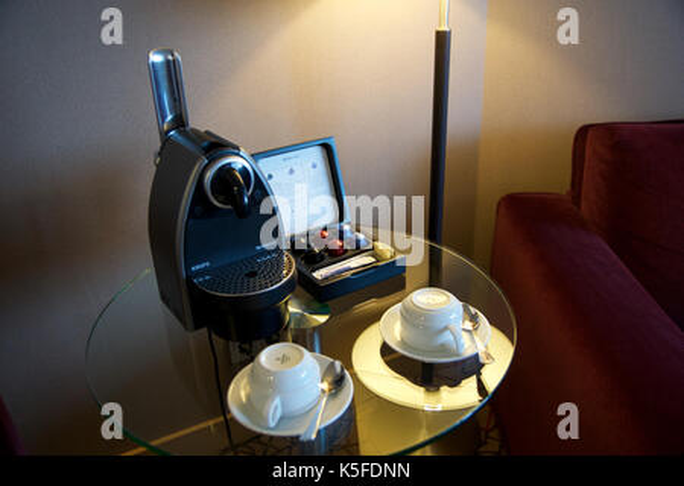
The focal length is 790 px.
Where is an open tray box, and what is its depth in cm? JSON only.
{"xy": [321, 214], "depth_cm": 115.8}
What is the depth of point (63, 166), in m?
1.120
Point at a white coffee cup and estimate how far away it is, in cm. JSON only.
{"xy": [283, 383], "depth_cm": 82.6}
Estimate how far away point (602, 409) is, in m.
0.918
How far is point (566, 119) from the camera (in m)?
1.409
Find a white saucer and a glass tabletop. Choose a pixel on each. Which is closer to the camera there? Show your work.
White saucer: pixel (292, 421), depth ~ 83.5 cm
Glass tabletop: pixel (332, 330), depth ~ 100.8 cm
Comparison: 83.5 < 100.8
Closer: white saucer
